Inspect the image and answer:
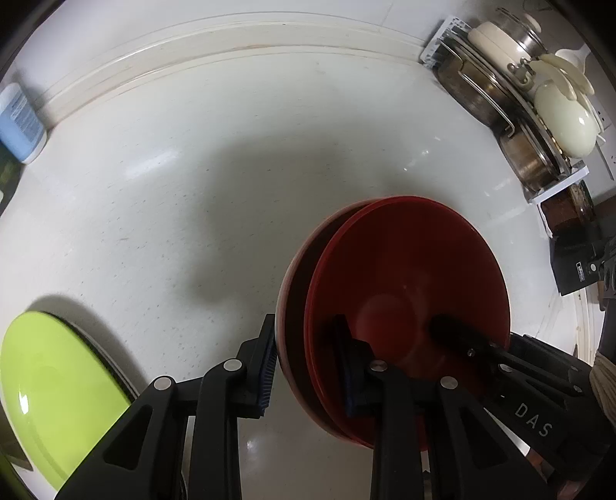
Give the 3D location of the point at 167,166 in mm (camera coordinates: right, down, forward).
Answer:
(-111, -76, 155)

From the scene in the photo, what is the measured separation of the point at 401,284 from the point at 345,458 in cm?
13.3

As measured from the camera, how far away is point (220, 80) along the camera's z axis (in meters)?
0.193

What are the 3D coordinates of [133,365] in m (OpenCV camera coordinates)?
(-0.113, 0.069, 0.114)

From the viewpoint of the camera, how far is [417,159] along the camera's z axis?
21.5 cm

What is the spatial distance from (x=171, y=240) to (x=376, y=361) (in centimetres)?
14.3

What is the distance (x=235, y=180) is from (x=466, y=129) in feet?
1.221

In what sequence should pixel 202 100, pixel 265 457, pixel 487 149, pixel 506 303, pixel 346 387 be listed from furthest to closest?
1. pixel 487 149
2. pixel 202 100
3. pixel 265 457
4. pixel 506 303
5. pixel 346 387

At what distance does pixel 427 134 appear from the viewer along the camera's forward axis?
23.6 cm

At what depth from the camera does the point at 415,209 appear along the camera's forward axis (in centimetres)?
10.5

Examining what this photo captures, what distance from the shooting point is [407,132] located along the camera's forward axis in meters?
0.226

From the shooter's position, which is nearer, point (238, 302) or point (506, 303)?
point (506, 303)

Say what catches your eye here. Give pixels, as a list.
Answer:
- dark box [573, 265]
- lime green plate [54, 389]

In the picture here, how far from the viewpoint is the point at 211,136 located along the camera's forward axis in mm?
170

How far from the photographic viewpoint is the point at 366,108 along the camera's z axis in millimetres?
222

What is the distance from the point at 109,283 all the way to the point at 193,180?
9.9 centimetres

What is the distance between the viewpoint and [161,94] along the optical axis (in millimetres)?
174

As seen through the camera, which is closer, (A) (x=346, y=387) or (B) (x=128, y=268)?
(A) (x=346, y=387)
